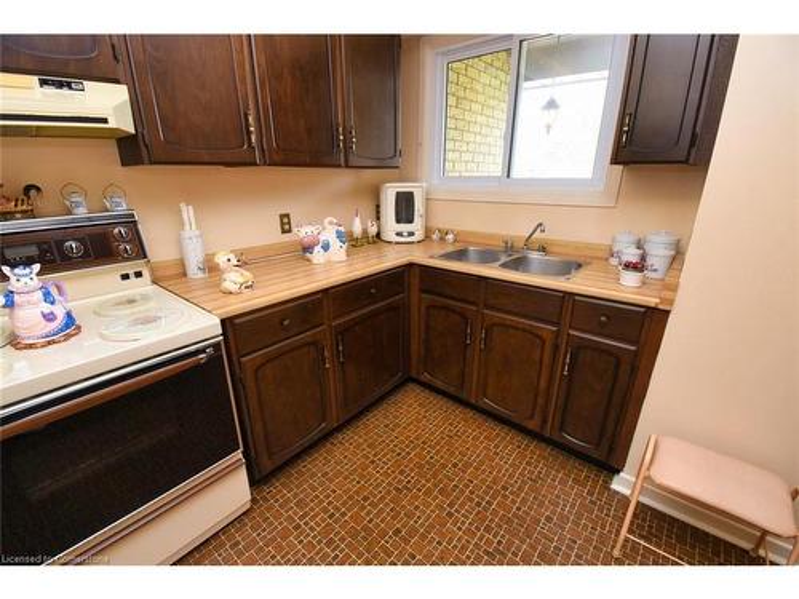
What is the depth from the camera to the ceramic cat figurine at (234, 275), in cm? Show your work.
Edge pixels: (228, 250), (237, 293)
Actual span across the view ≈ 16.7 cm
Apparent span = √((237 − 228)² + (293 − 250)²) = 44 px
Focal length ≈ 350 px
Depth = focal length × actual span ÷ apparent span = 350 × 16.7 ÷ 44 = 132.8 cm
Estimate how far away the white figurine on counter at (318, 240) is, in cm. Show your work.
Edge pixels: (296, 236), (347, 236)
Actual span across the view ≈ 25.7 cm
Apparent span = 347 − 296 = 51 px
Depth = focal length × actual span ÷ apparent span = 350 × 25.7 ÷ 51 = 176.4 cm
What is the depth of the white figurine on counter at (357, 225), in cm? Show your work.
Edge pixels: (355, 209), (357, 245)
Actual span across the view ≈ 22.5 cm
Apparent span = √((357 − 355)² + (245 − 209)²) = 36 px
Depth = focal length × actual span ÷ apparent span = 350 × 22.5 ÷ 36 = 218.8 cm
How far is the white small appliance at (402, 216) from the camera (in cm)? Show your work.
Edge pixels: (402, 182), (402, 243)
Actual span across the view ≈ 38.6 cm
Apparent span = 243 − 182 = 61 px
Depth = focal length × actual span ÷ apparent span = 350 × 38.6 ÷ 61 = 221.5 cm
